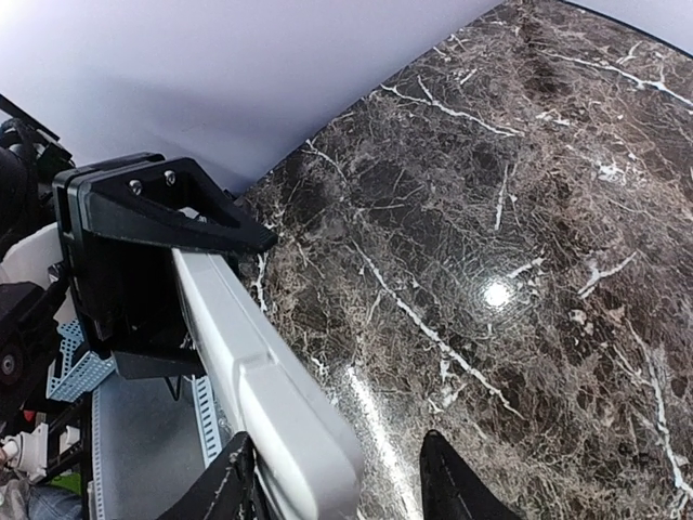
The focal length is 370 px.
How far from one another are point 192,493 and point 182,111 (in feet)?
2.010

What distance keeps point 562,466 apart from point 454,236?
0.248 m

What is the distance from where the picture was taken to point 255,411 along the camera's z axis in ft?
0.255

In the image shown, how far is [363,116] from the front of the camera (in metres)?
0.567

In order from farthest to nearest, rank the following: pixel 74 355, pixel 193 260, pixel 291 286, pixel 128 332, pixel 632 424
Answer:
pixel 74 355 > pixel 291 286 > pixel 632 424 > pixel 128 332 > pixel 193 260

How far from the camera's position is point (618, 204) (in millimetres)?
285

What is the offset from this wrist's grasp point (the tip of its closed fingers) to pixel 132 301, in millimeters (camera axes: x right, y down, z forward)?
(-96, -33, 62)

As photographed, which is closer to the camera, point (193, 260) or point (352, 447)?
point (352, 447)

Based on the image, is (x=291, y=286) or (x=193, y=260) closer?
(x=193, y=260)

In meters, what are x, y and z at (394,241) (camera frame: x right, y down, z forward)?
(0.066, -0.023, 0.419)

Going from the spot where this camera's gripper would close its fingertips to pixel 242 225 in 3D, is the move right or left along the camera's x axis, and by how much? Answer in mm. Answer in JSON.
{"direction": "left", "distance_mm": 37}

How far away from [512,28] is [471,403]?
55.8 centimetres

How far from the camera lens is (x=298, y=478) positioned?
64 millimetres

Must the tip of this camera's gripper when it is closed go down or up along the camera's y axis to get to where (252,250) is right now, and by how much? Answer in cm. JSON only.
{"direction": "up", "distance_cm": 5.6}

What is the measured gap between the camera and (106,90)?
1.561 ft

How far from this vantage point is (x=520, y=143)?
38.1 cm

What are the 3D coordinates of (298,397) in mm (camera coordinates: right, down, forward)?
(-8, 30, 77)

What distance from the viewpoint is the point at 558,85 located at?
382 millimetres

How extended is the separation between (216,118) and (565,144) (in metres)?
0.527

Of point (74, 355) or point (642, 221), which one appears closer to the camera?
point (642, 221)

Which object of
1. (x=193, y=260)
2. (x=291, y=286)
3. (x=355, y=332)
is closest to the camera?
(x=193, y=260)

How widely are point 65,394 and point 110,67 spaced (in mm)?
686

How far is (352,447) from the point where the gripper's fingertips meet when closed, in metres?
0.027

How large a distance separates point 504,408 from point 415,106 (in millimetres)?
425

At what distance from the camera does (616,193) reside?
29.1 cm

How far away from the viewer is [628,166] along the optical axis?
0.955 ft

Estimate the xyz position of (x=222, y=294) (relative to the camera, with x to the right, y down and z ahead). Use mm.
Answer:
(-35, 10, 111)
